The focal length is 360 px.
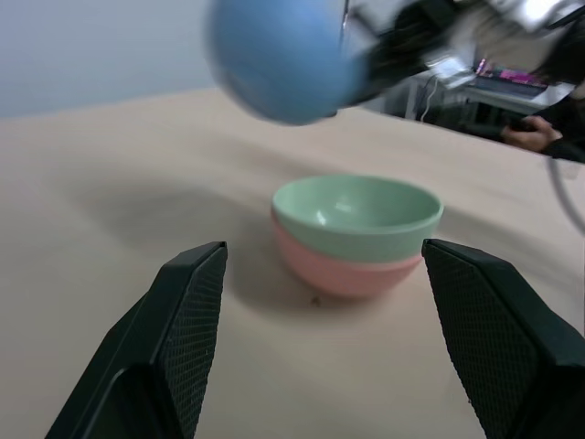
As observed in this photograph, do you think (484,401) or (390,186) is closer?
(484,401)

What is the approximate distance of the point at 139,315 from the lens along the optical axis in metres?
0.07

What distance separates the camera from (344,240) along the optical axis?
24.3 cm

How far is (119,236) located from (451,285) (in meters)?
0.33

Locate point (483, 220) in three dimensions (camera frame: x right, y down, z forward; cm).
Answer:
(23.1, 0.0, 43.5)

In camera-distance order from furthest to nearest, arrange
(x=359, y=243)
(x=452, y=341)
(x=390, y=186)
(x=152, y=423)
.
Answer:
(x=390, y=186), (x=359, y=243), (x=452, y=341), (x=152, y=423)

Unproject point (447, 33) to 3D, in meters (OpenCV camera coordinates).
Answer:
(0.125, -0.152, 0.289)

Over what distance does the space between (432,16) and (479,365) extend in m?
0.29

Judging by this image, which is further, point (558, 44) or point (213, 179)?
point (213, 179)

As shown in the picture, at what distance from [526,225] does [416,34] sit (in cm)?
28.2

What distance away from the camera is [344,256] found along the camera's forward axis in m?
0.25

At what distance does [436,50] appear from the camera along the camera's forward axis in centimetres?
29.9

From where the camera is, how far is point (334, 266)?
25.6 centimetres

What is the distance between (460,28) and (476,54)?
0.04m

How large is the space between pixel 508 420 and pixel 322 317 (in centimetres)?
21.5

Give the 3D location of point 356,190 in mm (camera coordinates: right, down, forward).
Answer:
(61, -29, 348)

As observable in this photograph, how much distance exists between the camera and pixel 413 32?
289mm

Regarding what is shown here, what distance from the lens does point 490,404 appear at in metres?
0.07

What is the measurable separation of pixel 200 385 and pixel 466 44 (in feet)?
1.12

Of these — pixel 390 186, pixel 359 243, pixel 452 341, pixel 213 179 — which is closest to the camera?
pixel 452 341

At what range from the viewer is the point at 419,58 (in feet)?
0.99

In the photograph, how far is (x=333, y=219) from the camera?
347 millimetres

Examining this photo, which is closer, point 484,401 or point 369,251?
point 484,401
